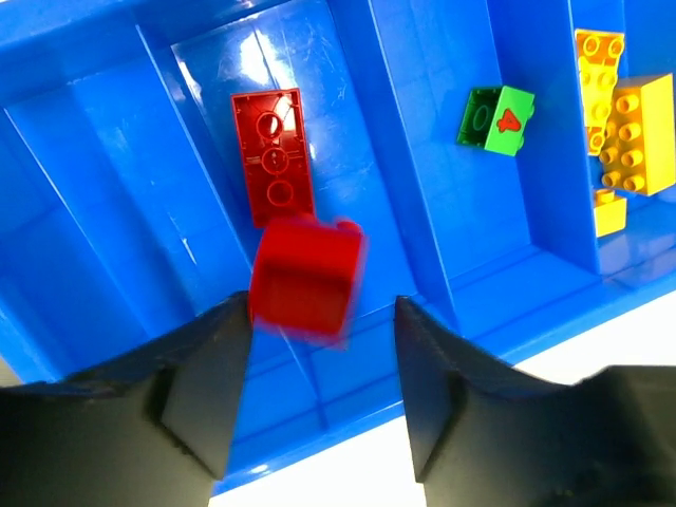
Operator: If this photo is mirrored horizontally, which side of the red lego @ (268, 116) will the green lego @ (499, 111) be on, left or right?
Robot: Left.
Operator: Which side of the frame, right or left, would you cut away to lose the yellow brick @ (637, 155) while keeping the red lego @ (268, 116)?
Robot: Right.
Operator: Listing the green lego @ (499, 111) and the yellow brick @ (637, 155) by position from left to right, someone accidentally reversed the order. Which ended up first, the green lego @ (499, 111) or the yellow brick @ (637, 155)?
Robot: The yellow brick.
